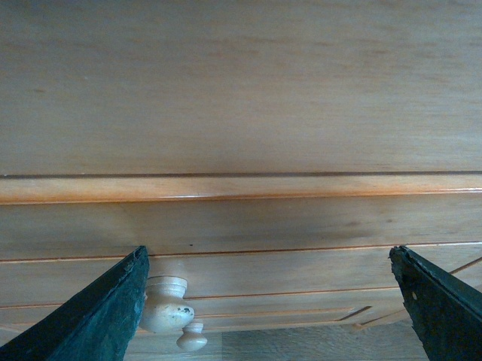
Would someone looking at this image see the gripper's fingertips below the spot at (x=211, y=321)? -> No.
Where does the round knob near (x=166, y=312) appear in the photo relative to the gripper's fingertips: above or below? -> The round knob near (x=166, y=312) appears below the gripper's fingertips in the photo.
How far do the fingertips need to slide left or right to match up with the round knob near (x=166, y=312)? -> Roughly 3.6 cm left.
